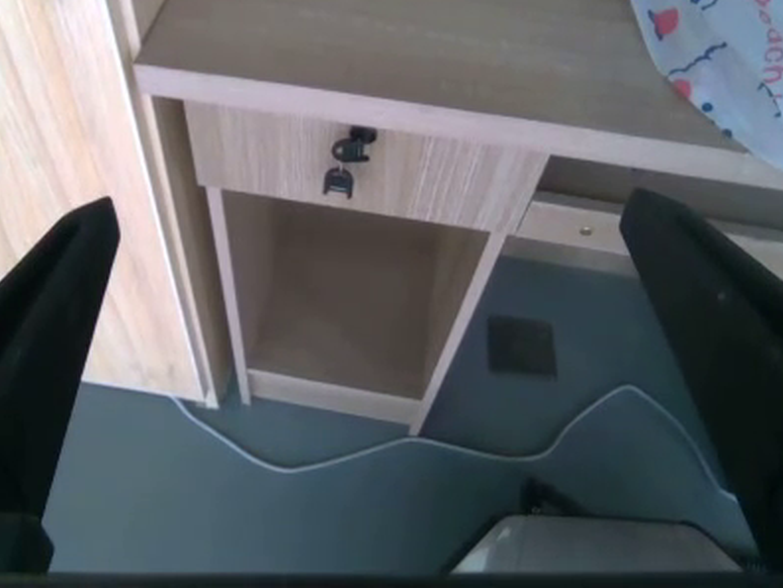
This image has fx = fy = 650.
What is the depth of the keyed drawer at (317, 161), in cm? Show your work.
Physical size ≈ 28.3 cm
Endpoints: (193, 142), (525, 193)
Size in the image = √((525 − 193)² + (193 − 142)²) = 336 px
Depth = focal length × physical size / size in the image = 650 × 28.3 / 336 = 54.7 cm
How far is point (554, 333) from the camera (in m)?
1.171
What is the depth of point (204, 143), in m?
0.551
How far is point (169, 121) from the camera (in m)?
0.563
